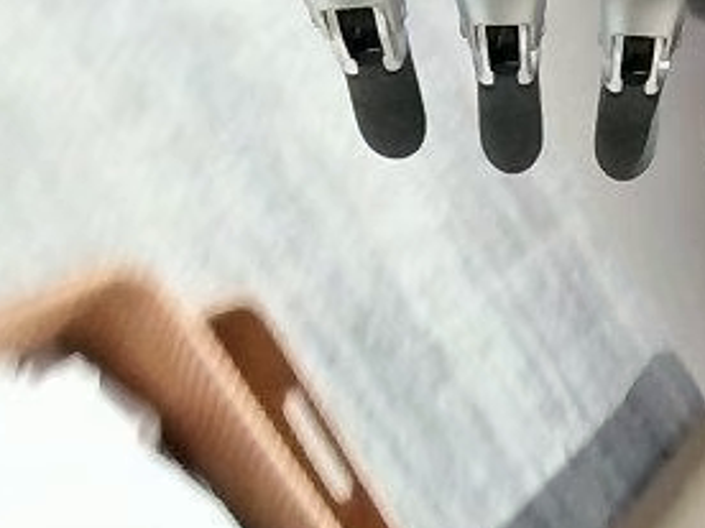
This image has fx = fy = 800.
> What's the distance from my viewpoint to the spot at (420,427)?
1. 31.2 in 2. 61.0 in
1
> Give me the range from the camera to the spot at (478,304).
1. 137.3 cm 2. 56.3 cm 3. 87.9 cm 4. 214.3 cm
3
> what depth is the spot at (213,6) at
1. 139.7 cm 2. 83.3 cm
2
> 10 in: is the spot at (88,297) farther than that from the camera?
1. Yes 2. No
1
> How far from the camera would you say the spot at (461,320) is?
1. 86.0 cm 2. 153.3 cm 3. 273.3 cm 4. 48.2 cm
1
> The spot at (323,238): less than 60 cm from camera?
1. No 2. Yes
1
